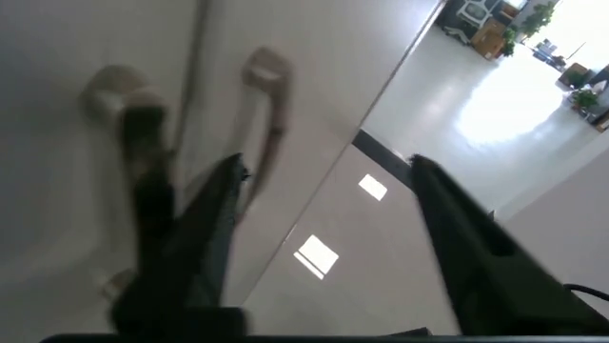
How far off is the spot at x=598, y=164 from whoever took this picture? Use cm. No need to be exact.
Roughly 110 cm.
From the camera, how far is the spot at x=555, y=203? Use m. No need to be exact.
Roughly 1.20 m.
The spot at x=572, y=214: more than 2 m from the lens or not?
Nope.
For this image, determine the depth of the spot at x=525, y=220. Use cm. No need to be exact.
Roughly 128 cm.
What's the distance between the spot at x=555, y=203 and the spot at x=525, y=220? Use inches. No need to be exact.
Roughly 5 in.
